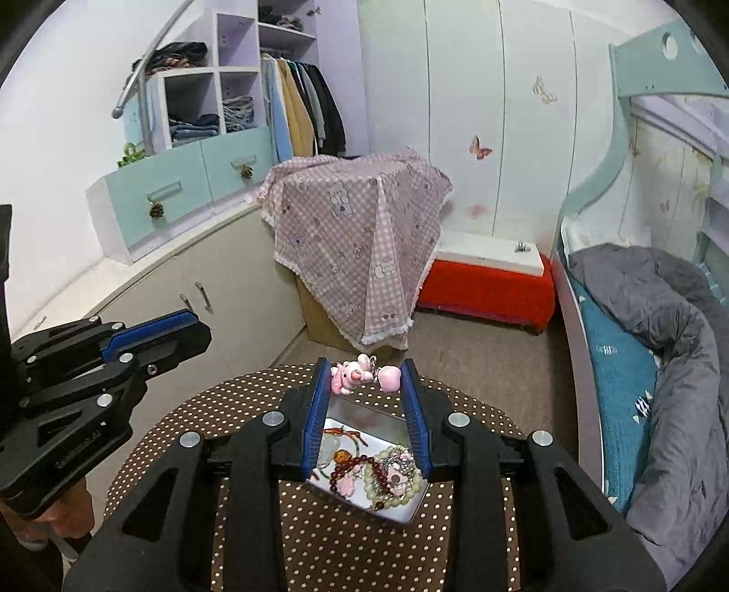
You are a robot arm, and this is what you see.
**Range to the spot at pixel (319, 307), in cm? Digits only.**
126.6

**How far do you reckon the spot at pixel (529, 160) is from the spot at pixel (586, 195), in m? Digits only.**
0.375

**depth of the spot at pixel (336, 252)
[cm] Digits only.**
104.0

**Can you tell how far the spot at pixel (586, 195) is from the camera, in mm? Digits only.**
1072

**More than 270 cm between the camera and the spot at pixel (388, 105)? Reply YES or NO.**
NO

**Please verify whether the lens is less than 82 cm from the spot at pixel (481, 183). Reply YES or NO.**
NO

